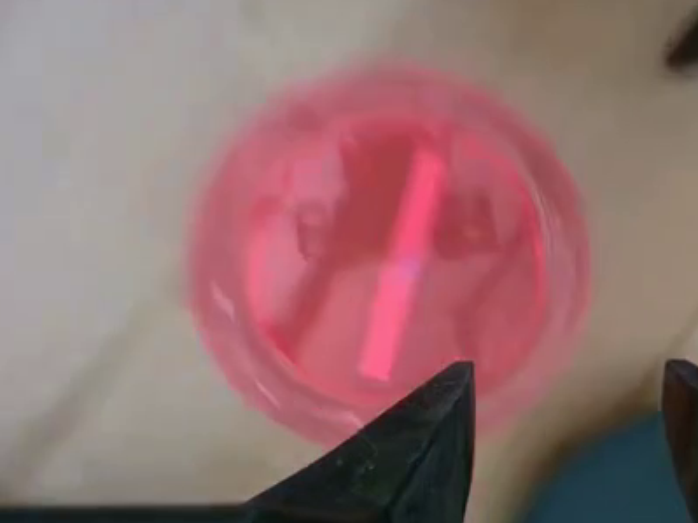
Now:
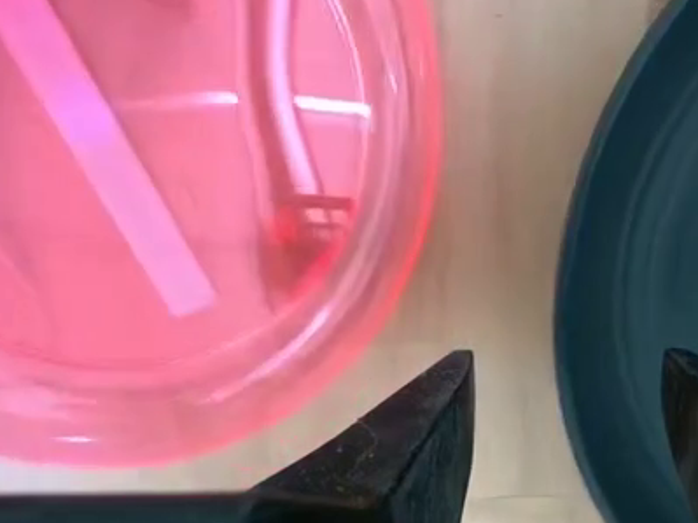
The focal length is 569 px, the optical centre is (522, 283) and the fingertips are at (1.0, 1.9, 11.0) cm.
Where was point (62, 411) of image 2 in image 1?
[274, 394]
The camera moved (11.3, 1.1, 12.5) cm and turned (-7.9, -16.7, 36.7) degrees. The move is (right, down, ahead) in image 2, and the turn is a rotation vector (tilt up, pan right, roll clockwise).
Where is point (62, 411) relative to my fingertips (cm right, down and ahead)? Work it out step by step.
In image 1: (274, 394)
Lens distortion: small
With the camera's turn undone = (274, 394) rotated by (7.9, 16.7, -36.7) degrees = (528, 380)
Parallax in x = 528 − 62 = 466 px
Pixels from centre = 528 − 522 = 6 px
Depth = (focal length × move right − pixels from centre × move ahead) / parallax = (569 × 11.3 − 6 × 12.5) / 466 = (6429.7 − 75) / 466 = 6354.7 / 466 = 13.6 cm
Right of the camera ≈ -11.2 cm
Down from the camera ≈ 3.1 cm
From the fingertips = (right, down, depth) − fingertips = (-11.2, 3.1, 13.6) − (1.0, 1.9, 11.0) = (-12.2, 1.2, 2.6) cm
Would the fingertips close on that exact spot? no
